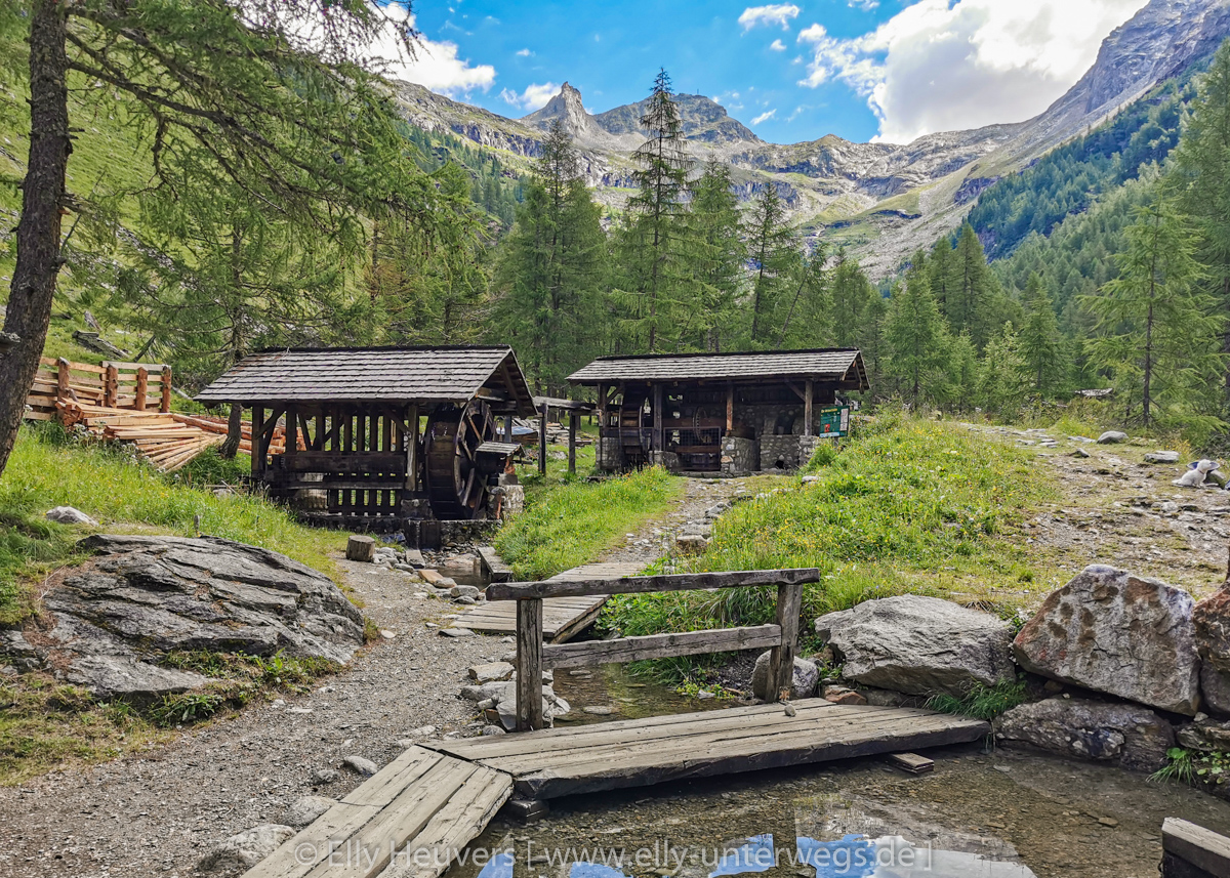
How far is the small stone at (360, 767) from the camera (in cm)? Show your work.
Opposite edges: (343, 758), (377, 771)
True size ≈ 26.3 cm
Apparent size = √((377 - 343)² + (771 - 758)²) = 36 px
Focal length ≈ 670 px
Distance = focal length × true size / apparent size = 670 × 26.3 / 36 = 489.5 cm
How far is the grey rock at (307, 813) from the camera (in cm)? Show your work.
Opposite edges: (280, 822), (334, 800)
True size ≈ 36.0 cm
Apparent size = √((334 - 280)² + (822 - 800)²) = 58 px
Distance = focal length × true size / apparent size = 670 × 36.0 / 58 = 415.9 cm
